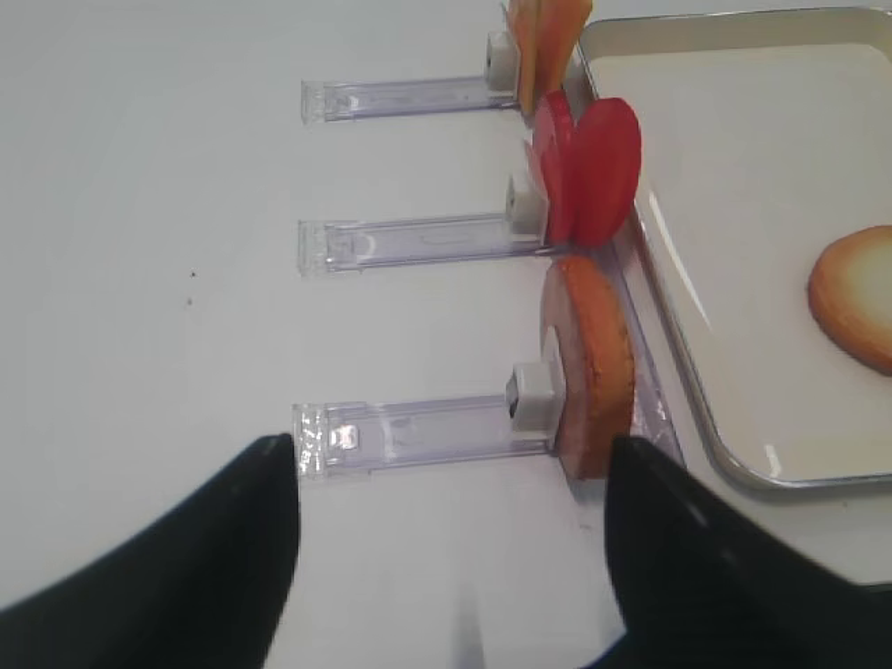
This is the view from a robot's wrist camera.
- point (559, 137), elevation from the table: 0.07 metres
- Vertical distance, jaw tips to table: 0.20 metres
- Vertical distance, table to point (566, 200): 0.05 metres
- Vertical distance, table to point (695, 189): 0.00 metres
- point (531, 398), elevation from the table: 0.04 metres
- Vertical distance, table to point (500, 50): 0.04 metres
